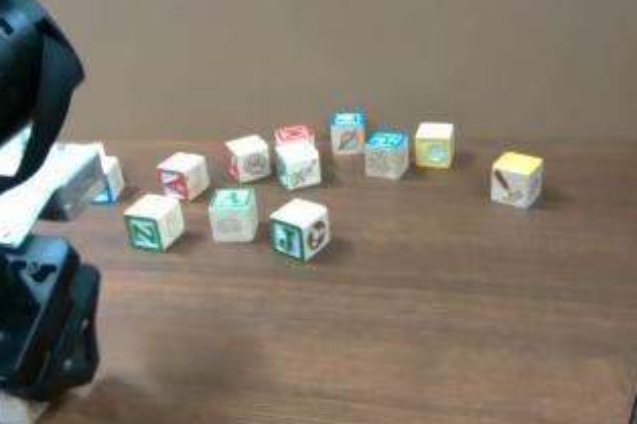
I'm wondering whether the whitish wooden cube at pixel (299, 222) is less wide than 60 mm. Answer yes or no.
yes

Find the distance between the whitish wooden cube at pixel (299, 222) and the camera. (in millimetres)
456 mm

